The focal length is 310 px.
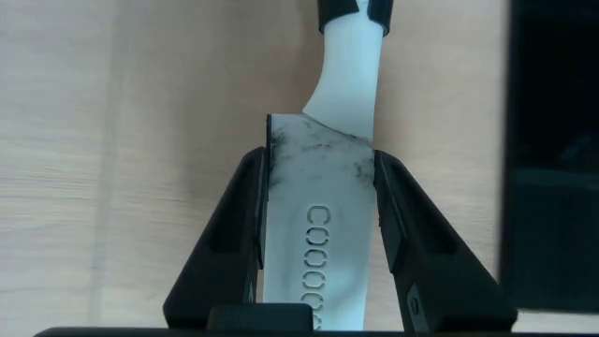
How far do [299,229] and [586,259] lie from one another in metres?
0.18

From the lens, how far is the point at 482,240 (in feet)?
0.57

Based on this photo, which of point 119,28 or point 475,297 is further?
point 119,28

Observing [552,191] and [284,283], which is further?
[552,191]

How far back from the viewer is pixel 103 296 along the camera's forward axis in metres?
0.15

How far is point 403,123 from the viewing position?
0.572 ft

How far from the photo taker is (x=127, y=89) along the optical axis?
162 millimetres

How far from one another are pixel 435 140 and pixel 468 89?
0.119 ft

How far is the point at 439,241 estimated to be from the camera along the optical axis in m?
0.09

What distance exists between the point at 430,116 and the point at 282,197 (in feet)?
0.35

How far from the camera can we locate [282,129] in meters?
0.12

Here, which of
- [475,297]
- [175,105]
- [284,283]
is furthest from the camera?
[175,105]

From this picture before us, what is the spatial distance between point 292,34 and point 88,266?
0.16 m

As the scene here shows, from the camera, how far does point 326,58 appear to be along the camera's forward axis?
12.6 centimetres

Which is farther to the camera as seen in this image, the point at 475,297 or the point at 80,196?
the point at 80,196

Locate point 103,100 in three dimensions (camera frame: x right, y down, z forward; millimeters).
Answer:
(-102, -35, 161)

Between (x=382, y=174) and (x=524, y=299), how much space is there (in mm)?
136

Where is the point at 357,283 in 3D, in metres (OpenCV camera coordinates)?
(0.026, 0.049, 0.127)

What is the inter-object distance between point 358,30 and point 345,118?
1.36 inches

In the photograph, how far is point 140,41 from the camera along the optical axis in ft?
0.54

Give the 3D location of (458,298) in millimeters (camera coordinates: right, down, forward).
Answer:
(38, 31, 71)

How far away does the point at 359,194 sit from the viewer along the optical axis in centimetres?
12.4

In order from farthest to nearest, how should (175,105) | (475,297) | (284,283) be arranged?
1. (175,105)
2. (284,283)
3. (475,297)
